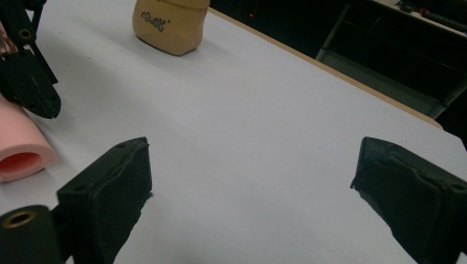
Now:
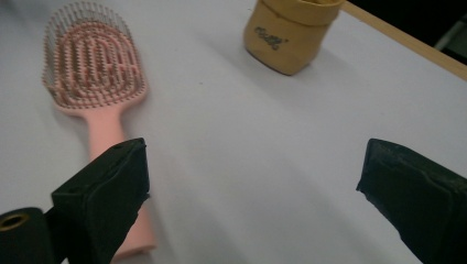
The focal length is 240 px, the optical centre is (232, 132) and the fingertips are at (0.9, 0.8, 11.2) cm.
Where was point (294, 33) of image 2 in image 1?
[174, 14]
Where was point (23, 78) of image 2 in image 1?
out of view
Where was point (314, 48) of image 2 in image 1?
[196, 30]
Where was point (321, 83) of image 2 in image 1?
[210, 64]
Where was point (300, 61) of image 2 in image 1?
[184, 40]
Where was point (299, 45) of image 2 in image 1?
[180, 25]
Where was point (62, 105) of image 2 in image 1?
out of view
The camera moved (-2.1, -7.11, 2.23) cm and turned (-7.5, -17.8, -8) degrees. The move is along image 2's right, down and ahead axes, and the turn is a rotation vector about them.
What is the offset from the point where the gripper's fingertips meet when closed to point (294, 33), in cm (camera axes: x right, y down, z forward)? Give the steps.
Same point in image 1: (174, 14)
Lens distortion: small
Corrected for the turn = (174, 14) rotated by (7.5, 17.8, 8) degrees = (268, -28)
Disparity in y = -28 - 33 = -61 px
Pixels from centre = -28 - 132 = -160 px
Depth = (focal length * move down - pixels from centre * move ahead) / disparity = (240 * (-7.11) - (-160) * 2.23) / (-61) = (-1706.4 - (-356.8)) / (-61) = -1349.6 / (-61) = 22.1 cm
Right of the camera = (x - centre x) * depth / focal length = (294 - 232) * 22.1 / 240 = 5.7 cm
Down from the camera = (y - centre y) * depth / focal length = (33 - 132) * 22.1 / 240 = -9.1 cm
From the fingertips = (right, down, depth) - fingertips = (5.7, -9.1, 22.1) - (0.9, 0.8, 11.2) = (4.8, -9.9, 10.9) cm
Would the fingertips close on that exact spot? no
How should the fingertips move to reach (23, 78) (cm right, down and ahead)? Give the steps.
Same point in image 1: out of view, so can't triangulate
Depth ≈ 20.3 cm
Right of the camera ≈ -17.9 cm
Down from the camera ≈ -4.6 cm
From the fingertips = (right, down, depth) - fingertips = (-17.9, -4.6, 20.3) - (0.9, 0.8, 11.2) = (-18.8, -5.4, 9.1) cm
Would the fingertips close on that exact spot? no
